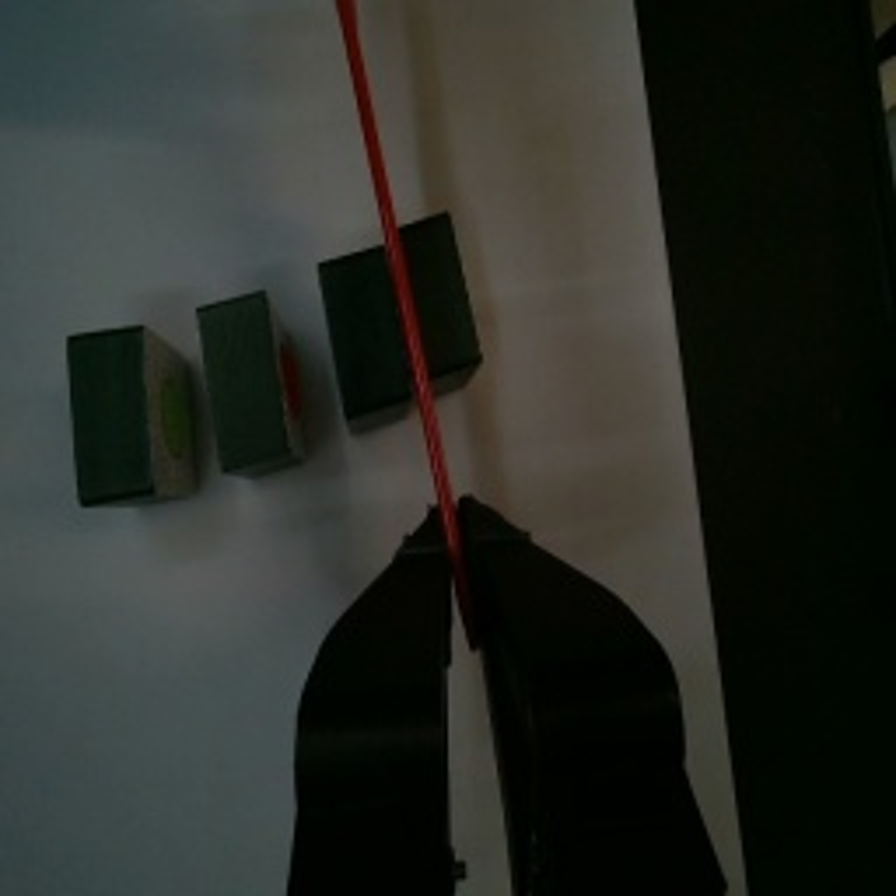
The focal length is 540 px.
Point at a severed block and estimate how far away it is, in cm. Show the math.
Pixel: (127, 390)
Opposite edges: (71, 419), (190, 410)
Span in the image = √((190 − 71)² + (419 − 410)²) = 119 px
Real span ≈ 3.2 cm
Depth = focal length × real span ÷ span in the image = 540 × 3.2 ÷ 119 = 14.5 cm
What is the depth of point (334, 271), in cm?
14.2
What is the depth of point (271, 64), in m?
0.180
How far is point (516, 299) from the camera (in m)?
0.186
